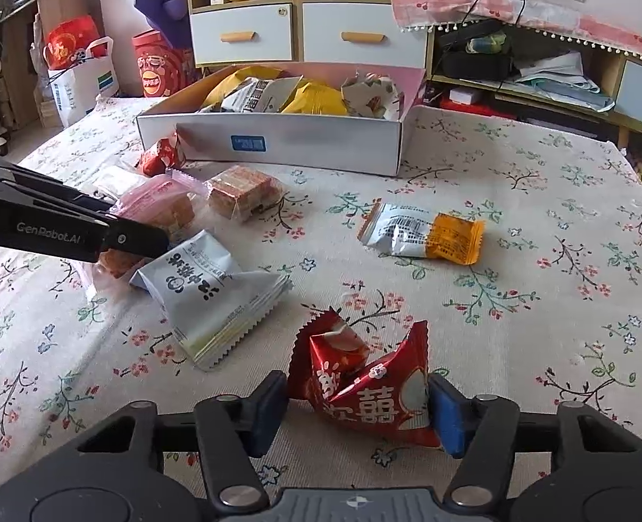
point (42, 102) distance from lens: 1527 mm
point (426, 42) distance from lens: 930 mm
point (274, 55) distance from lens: 1095 mm
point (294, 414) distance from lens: 156 mm
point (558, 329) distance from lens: 182 mm
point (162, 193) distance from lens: 241 mm
